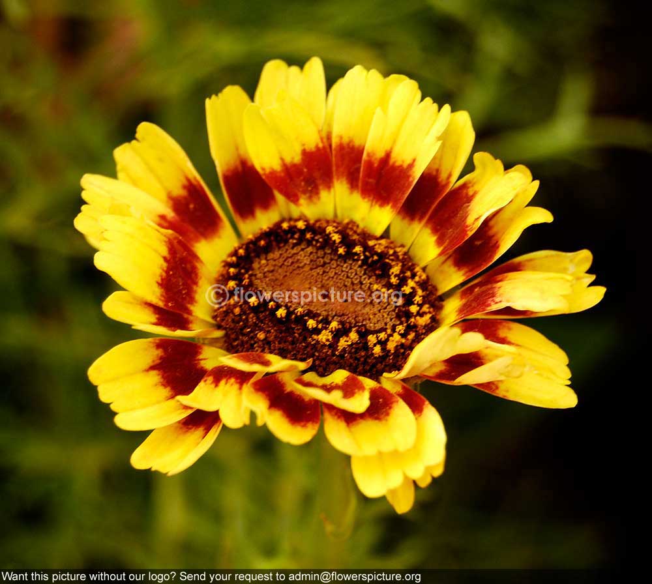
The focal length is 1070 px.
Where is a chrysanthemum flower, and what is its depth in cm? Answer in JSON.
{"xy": [333, 246], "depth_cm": 13.4}
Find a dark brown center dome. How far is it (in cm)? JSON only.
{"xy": [326, 297], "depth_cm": 13.0}
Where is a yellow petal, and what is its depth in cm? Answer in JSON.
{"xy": [178, 444], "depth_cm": 11.6}
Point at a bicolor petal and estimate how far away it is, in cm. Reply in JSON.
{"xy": [510, 365], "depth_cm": 11.3}
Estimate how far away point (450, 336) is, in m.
0.11
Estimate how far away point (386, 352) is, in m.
0.12
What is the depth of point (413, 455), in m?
0.11
